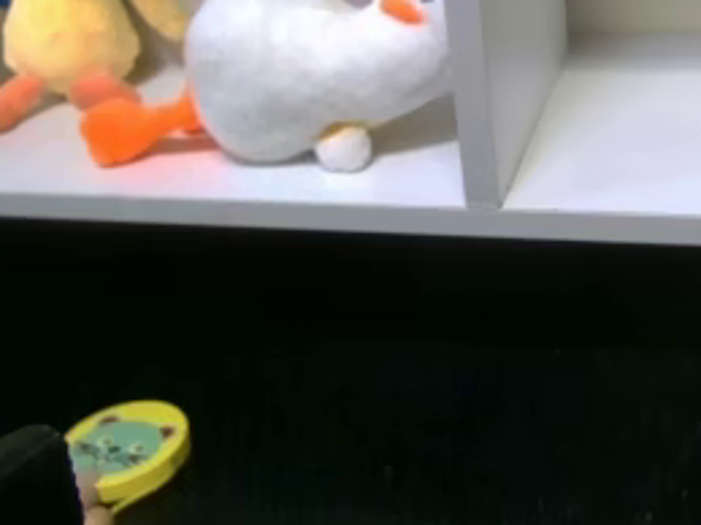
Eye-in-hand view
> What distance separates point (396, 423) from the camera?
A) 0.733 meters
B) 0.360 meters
B
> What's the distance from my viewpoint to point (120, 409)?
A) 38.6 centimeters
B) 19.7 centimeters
A
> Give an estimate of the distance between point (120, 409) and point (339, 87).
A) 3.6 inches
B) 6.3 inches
B
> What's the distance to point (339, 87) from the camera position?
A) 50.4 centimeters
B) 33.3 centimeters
B
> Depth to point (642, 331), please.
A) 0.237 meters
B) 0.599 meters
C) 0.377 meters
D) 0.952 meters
C
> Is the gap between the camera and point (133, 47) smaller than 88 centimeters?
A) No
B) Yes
B
